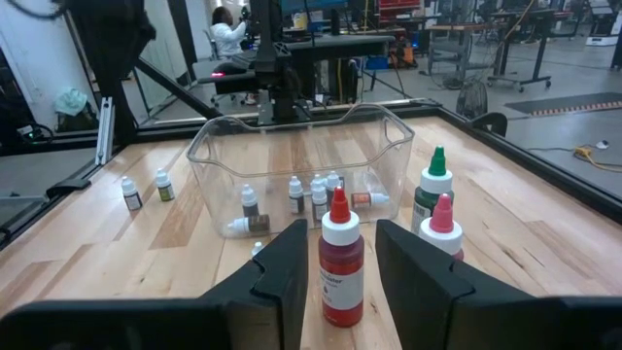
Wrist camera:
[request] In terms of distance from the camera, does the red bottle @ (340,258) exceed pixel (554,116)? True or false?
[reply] false
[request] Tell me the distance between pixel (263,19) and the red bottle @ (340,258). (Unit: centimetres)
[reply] 53.8
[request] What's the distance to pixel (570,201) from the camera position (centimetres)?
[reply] 40.1
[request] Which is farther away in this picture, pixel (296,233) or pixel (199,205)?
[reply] pixel (199,205)
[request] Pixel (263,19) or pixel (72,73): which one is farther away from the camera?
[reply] pixel (72,73)
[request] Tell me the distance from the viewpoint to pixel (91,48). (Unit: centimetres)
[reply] 60.0
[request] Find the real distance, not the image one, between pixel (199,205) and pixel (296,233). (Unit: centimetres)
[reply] 38.5
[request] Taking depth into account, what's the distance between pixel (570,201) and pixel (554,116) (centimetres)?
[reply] 321.7
